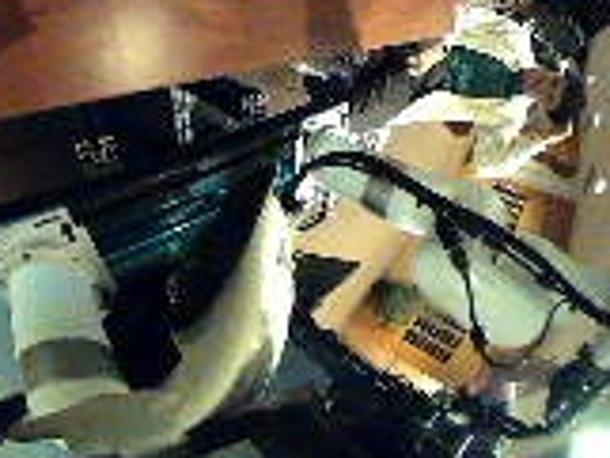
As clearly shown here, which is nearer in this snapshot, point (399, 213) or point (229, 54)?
point (229, 54)

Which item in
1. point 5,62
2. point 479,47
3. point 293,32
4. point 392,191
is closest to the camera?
point 5,62

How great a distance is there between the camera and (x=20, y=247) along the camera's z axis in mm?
235

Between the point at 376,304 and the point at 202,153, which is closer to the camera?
the point at 202,153

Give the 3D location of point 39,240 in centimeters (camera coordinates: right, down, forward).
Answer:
(-27.2, 4.8, 24.8)

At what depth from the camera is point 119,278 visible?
36.5cm

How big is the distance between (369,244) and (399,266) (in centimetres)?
170.0

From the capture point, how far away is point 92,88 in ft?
0.541

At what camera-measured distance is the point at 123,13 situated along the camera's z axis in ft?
0.465

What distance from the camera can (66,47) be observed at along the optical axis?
131 millimetres

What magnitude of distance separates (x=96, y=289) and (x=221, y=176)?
22.8cm

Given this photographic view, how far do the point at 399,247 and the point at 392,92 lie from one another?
161.88 inches

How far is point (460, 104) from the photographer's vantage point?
1.029 m

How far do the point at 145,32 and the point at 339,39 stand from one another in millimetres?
266

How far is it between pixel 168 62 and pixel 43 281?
0.269 metres

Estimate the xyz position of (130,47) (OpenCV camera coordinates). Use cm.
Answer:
(-13.6, -12.8, 16.4)

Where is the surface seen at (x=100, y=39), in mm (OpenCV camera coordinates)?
(-152, -123, 144)

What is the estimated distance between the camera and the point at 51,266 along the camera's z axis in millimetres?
258

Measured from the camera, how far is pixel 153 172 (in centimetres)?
31.7

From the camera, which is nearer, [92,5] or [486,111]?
[92,5]

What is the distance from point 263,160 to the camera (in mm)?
431

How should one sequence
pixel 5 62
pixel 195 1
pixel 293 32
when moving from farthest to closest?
pixel 293 32
pixel 195 1
pixel 5 62

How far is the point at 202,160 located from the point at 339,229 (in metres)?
2.313
